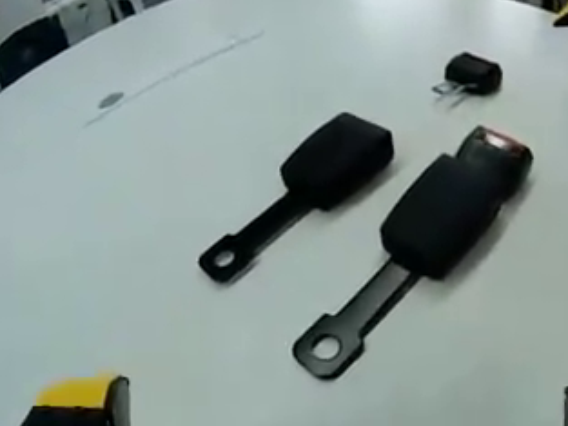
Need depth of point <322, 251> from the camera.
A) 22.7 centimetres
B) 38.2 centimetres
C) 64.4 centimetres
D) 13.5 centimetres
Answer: A)
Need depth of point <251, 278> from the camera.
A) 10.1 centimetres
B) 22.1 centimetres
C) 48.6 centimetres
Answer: B)
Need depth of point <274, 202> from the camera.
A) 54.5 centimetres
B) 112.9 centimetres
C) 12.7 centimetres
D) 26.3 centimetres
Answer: D)
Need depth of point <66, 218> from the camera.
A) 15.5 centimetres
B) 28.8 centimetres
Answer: B)
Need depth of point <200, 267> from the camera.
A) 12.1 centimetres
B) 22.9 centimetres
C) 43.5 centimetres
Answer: B)
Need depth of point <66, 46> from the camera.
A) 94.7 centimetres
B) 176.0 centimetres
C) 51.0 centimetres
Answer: B)
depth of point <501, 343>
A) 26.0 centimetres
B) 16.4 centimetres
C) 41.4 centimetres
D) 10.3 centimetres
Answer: B)
